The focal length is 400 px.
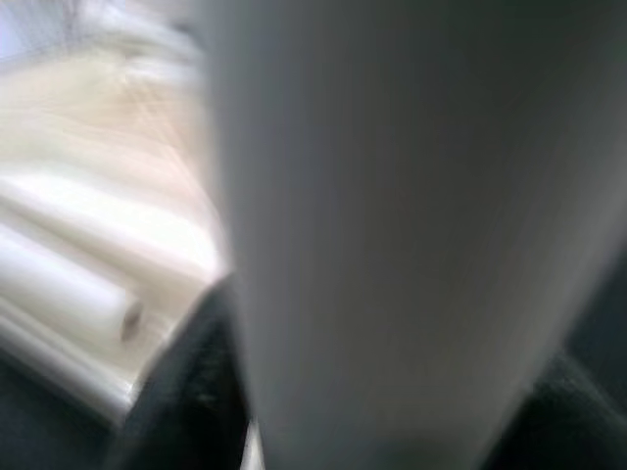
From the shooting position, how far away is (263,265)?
0.06 meters

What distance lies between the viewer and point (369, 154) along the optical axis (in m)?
0.05

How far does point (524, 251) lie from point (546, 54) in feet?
0.08

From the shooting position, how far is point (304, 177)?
5.0 cm

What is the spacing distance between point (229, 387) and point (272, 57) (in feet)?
0.16

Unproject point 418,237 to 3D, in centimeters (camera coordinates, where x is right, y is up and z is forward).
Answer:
(1.3, 0.0, 5.1)

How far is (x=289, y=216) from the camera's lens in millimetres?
54

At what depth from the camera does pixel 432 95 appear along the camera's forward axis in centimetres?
4.2

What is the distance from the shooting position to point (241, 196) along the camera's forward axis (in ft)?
0.19

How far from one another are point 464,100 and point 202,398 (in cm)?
5.5

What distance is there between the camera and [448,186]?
0.05 meters

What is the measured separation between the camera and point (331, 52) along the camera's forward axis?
43 millimetres

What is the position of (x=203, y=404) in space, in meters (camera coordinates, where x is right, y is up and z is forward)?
(-0.017, -0.026, 0.061)

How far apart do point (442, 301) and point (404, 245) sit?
0.01 metres
